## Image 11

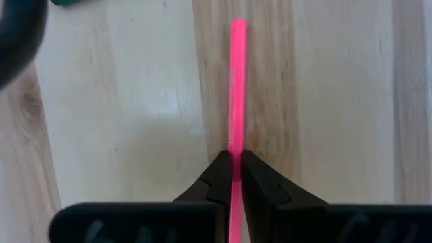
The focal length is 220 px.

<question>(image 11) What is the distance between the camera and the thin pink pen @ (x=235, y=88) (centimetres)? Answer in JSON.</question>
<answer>{"estimate_cm": 10.3}</answer>
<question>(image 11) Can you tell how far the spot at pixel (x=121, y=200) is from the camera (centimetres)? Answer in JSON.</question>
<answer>{"estimate_cm": 11.8}</answer>
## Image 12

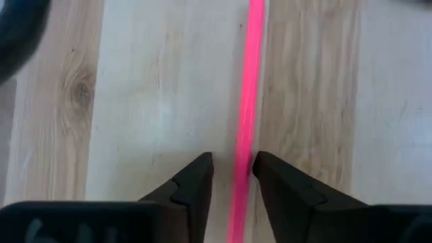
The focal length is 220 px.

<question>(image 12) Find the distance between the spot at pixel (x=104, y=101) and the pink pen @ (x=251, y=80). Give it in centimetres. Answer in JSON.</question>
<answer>{"estimate_cm": 6.6}</answer>
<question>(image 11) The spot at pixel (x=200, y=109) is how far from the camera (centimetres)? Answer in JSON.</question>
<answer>{"estimate_cm": 10.9}</answer>
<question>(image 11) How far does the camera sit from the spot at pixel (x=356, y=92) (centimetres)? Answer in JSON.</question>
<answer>{"estimate_cm": 10.2}</answer>
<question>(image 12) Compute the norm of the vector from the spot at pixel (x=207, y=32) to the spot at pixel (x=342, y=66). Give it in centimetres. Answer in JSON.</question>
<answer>{"estimate_cm": 6.0}</answer>
